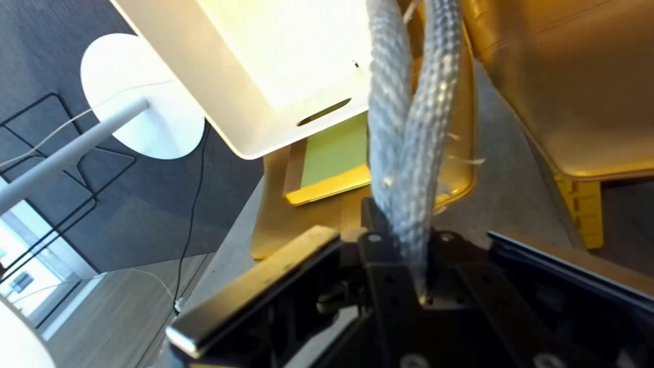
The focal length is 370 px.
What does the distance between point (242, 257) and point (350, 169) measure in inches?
17.44

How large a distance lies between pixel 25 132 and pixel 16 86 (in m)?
0.265

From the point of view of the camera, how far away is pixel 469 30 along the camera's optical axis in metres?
0.542

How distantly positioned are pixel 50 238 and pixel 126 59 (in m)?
1.517

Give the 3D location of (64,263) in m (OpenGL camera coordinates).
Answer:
(-1.780, -0.544, -2.552)

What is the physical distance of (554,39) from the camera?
1.654ft

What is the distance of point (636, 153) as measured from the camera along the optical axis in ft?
1.158

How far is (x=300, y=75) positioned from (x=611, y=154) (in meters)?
0.456

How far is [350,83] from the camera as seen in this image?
0.596 metres

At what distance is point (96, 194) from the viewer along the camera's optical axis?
2.045 meters

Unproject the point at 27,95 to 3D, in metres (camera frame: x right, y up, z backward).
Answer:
(-1.414, 0.418, -1.774)

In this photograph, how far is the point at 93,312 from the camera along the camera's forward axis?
2212mm

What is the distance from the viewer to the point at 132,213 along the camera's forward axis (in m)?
2.070

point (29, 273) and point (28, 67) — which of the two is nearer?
point (28, 67)

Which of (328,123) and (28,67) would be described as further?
(28,67)

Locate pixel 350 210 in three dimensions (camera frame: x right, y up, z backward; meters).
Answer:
(0.033, -0.036, -0.502)

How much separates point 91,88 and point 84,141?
1.077ft

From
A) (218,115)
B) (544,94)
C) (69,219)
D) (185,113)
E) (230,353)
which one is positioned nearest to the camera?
(230,353)

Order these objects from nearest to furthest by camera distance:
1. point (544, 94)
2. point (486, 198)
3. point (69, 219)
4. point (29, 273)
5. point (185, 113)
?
1. point (544, 94)
2. point (486, 198)
3. point (185, 113)
4. point (69, 219)
5. point (29, 273)

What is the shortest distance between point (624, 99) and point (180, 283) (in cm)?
202.2

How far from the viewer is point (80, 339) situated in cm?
206.3

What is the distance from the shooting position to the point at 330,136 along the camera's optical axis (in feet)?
1.870
